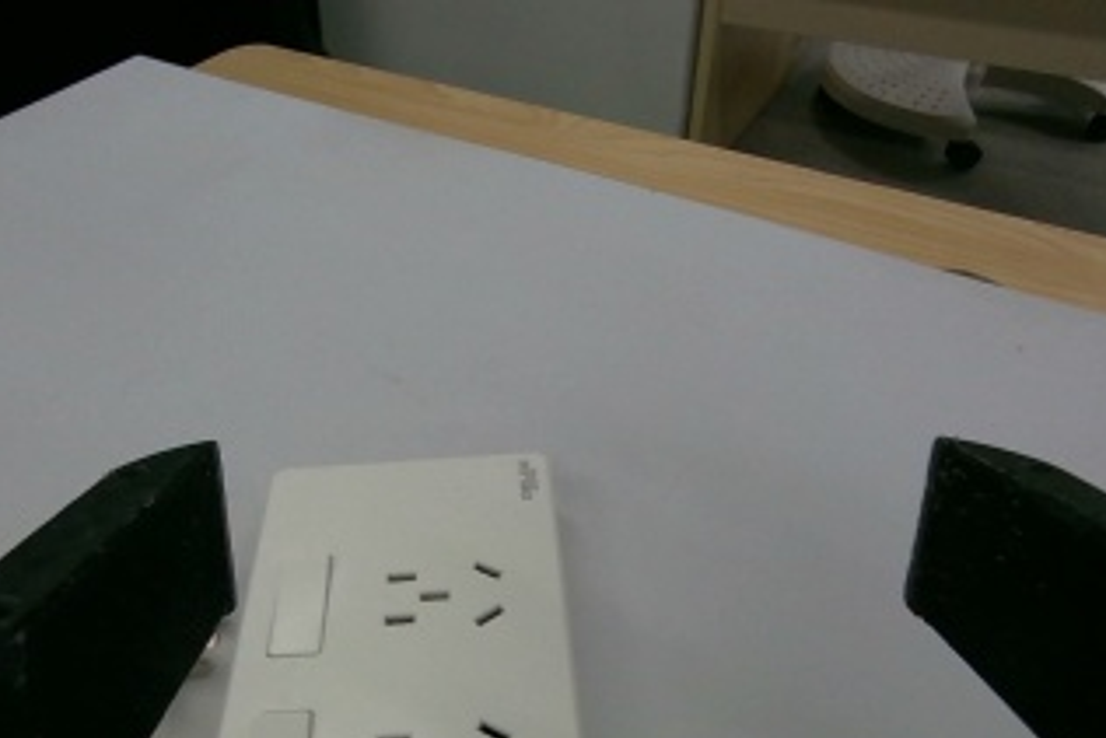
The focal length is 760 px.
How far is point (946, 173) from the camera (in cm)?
148.4
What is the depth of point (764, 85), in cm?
167.0
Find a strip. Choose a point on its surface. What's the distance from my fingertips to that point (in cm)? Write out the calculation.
Where the fingertips would meet: pixel (562, 463), depth ≈ 11.2 cm
Strip: pixel (411, 666), depth ≈ 18.6 cm
Ahead = object depth − fingertip depth = 18.6 − 11.2 = 7.4 cm
Right of the fingertips ≈ -3.1 cm
Down from the fingertips ≈ 5.4 cm
Straight-line distance = √(ahead² + right² + down²) = √(7.4² + (-3.1)² + 5.4²) = 9.7 cm
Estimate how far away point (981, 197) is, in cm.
141.3
